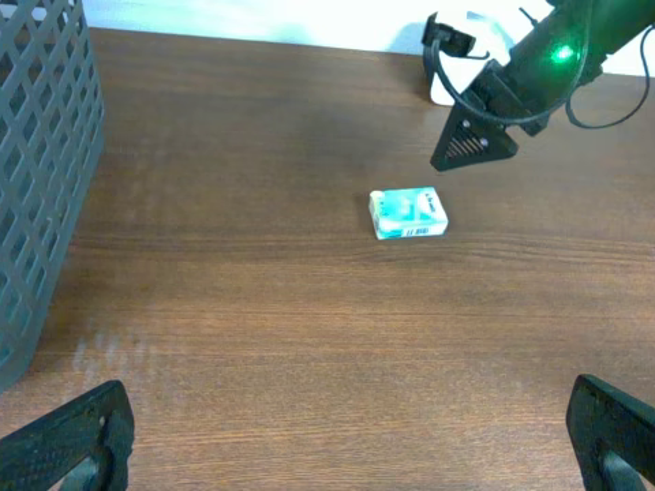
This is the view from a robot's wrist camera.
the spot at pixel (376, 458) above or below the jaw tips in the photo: below
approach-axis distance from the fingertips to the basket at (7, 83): 22.2 cm
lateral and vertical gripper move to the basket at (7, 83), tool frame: left 21.8 cm; up 4.3 cm
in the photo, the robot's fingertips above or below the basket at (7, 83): below
